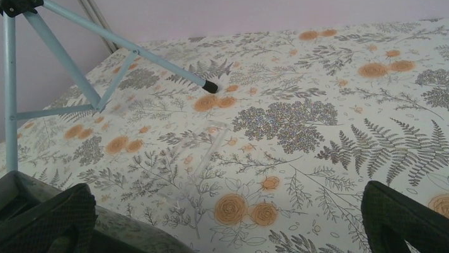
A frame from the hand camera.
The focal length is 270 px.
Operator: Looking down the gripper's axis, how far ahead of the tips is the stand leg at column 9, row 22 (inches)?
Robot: 12.1 inches
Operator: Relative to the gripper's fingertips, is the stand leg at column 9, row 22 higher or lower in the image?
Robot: higher
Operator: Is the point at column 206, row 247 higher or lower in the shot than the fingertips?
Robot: lower
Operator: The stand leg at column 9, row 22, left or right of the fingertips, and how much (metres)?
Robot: left by 0.313 metres
